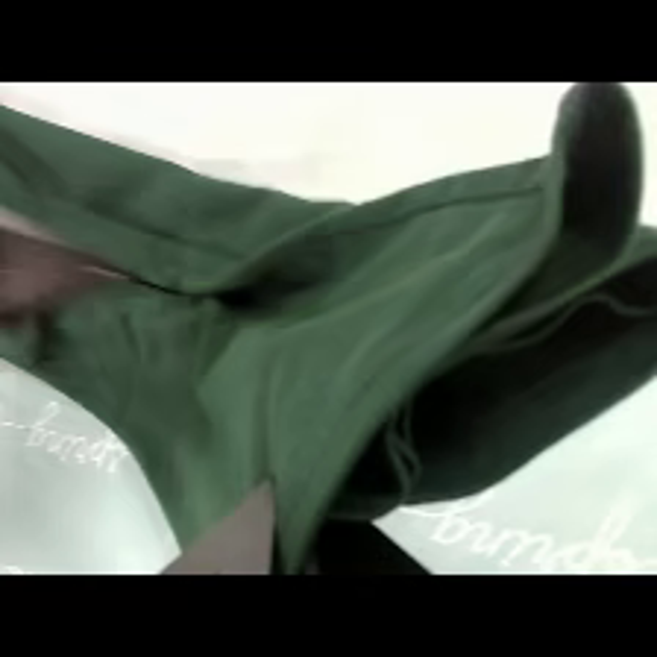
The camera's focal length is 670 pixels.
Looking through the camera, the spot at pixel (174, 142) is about 440mm away.
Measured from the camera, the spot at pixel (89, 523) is 400mm away.
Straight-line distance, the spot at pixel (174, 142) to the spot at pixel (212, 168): 37mm.
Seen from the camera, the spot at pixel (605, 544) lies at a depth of 321mm.
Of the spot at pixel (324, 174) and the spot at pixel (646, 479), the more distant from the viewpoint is the spot at pixel (324, 174).
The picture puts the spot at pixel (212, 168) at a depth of 425mm.
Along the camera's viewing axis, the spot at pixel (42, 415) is 412mm out.
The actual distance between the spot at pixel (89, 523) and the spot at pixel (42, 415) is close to 72mm.
